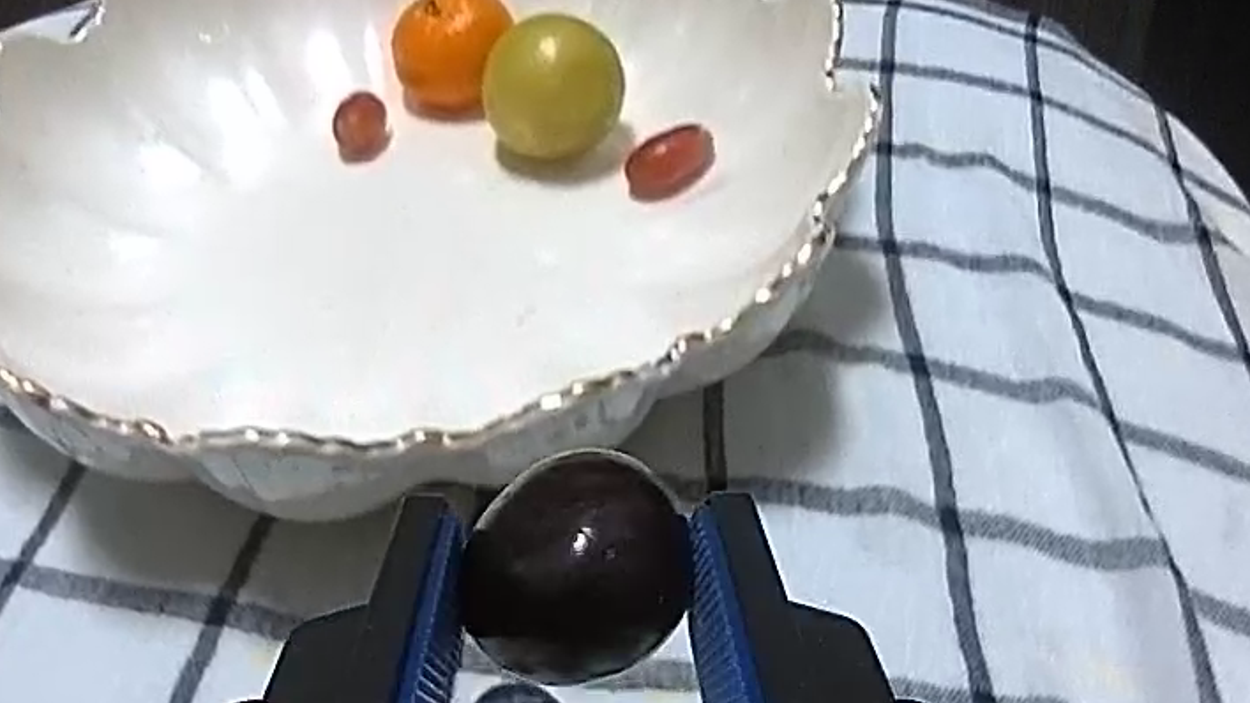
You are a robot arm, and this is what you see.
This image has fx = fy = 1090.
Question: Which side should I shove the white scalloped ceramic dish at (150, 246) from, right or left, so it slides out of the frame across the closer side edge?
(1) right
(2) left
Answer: 1

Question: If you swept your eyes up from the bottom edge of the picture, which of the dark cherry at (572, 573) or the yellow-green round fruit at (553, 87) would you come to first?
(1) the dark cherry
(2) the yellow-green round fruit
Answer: 1

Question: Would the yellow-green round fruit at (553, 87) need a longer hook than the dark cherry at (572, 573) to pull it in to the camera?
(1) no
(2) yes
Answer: 2

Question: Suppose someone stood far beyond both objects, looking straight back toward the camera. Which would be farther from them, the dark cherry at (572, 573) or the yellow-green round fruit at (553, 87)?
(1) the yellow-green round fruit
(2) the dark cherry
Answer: 2

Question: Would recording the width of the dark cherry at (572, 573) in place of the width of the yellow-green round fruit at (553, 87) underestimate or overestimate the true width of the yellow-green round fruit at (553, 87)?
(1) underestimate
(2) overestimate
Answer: 1

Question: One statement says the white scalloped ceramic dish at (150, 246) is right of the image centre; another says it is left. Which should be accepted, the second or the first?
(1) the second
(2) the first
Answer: 1

